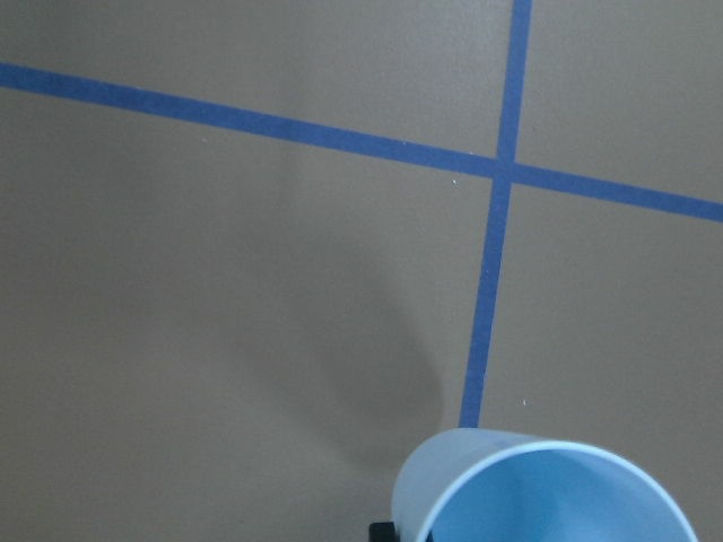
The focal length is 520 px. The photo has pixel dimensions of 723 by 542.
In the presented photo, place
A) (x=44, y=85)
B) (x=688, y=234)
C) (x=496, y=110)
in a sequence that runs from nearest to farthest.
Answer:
1. (x=44, y=85)
2. (x=496, y=110)
3. (x=688, y=234)

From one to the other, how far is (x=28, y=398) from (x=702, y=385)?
32.6 cm

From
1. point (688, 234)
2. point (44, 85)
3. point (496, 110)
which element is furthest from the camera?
point (688, 234)

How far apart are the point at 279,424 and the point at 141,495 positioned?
0.065 meters

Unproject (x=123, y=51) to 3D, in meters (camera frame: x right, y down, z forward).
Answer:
(-0.102, -0.095, 0.225)

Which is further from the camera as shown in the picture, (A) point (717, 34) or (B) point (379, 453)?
(A) point (717, 34)

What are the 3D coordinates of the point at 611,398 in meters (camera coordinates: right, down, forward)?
(0.128, 0.064, 0.268)

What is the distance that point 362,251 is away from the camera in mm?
244

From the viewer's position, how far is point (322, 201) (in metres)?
0.240

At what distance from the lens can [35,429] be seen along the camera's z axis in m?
0.219

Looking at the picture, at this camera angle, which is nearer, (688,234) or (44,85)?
(44,85)

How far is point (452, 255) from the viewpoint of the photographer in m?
0.252

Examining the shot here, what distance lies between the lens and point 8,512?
217 millimetres

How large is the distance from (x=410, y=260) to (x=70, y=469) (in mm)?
174

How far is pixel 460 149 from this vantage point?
0.253 m

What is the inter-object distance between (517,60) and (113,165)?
0.195 m

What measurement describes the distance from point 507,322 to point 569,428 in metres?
0.064

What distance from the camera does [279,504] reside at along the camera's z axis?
0.780 ft

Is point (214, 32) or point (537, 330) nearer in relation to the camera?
point (214, 32)

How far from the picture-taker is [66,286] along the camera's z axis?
22.1 centimetres

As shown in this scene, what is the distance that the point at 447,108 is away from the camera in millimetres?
251

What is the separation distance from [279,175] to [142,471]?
0.468ft

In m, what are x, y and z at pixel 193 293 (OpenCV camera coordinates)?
(-0.074, 0.009, 0.230)
